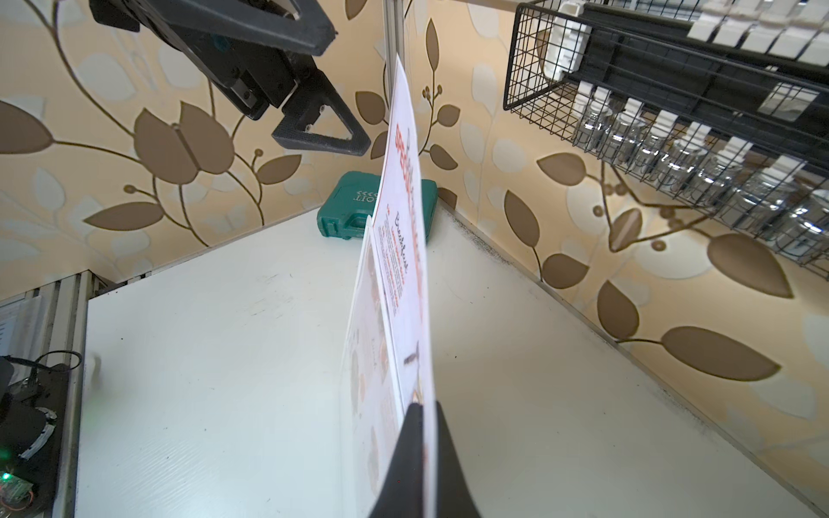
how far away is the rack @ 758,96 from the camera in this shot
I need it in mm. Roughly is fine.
Somewhere near 172 mm.
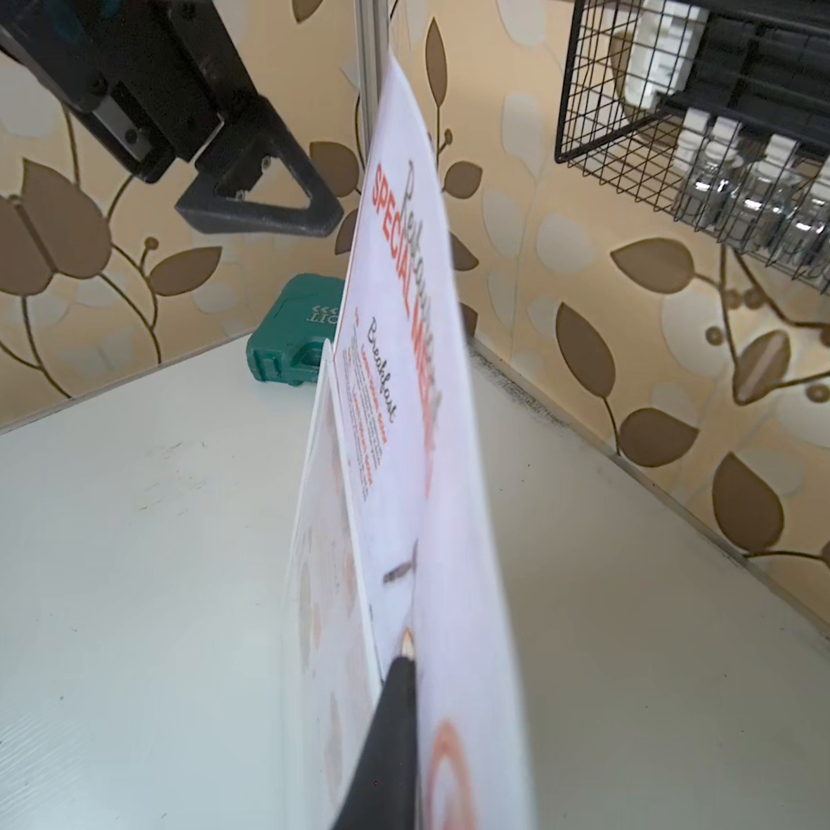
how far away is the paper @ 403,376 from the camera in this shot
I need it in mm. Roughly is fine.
Somewhere near 115 mm.
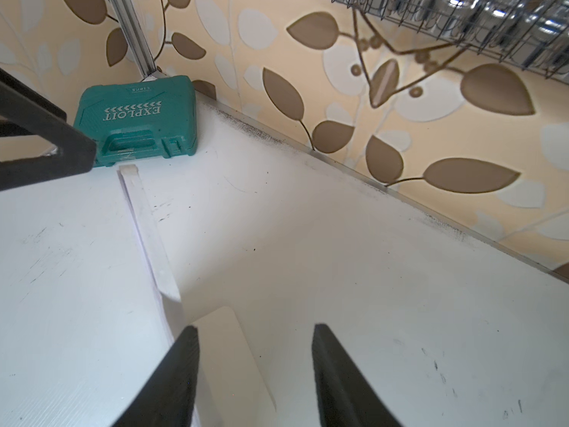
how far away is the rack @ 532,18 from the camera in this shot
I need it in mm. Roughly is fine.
Somewhere near 143 mm.
